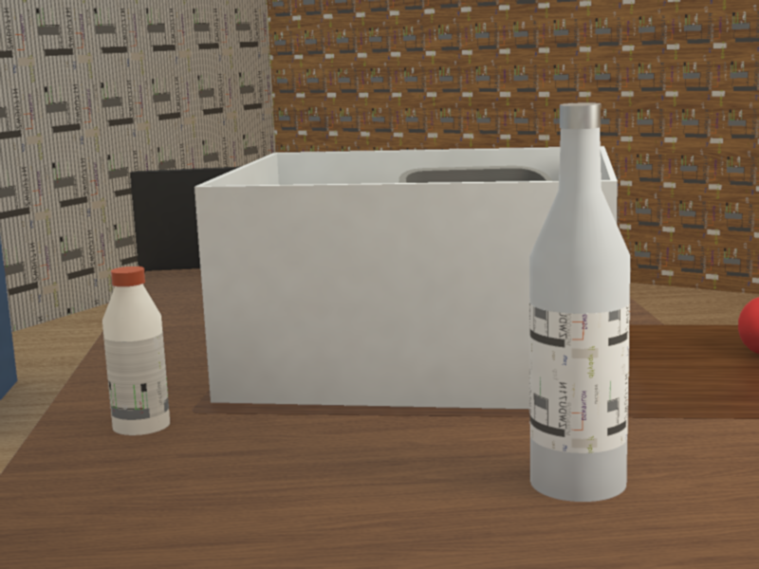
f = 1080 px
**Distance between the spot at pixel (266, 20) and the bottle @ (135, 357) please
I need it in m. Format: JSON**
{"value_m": 4.36}

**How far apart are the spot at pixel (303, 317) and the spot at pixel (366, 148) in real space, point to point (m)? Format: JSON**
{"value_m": 4.00}

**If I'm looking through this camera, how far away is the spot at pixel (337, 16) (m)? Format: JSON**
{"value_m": 4.93}

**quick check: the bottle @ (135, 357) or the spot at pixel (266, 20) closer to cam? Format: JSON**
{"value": "bottle @ (135, 357)"}

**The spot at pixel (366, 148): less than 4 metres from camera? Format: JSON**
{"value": false}

